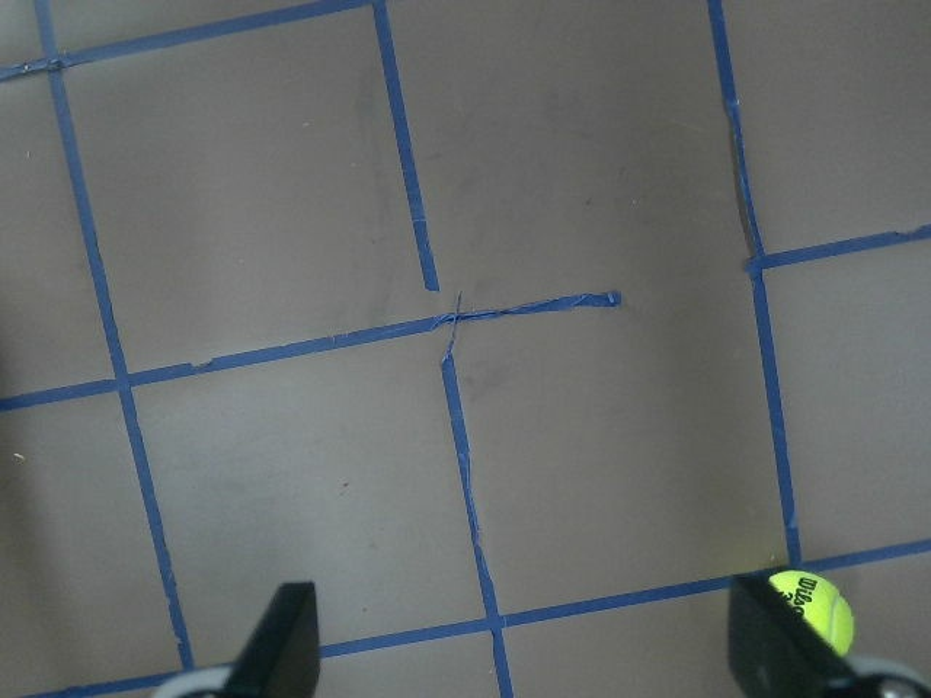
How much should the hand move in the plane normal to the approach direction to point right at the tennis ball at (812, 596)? 22.9 centimetres to the right and 14.9 centimetres down.
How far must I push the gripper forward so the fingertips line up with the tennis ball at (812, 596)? 30.6 centimetres.
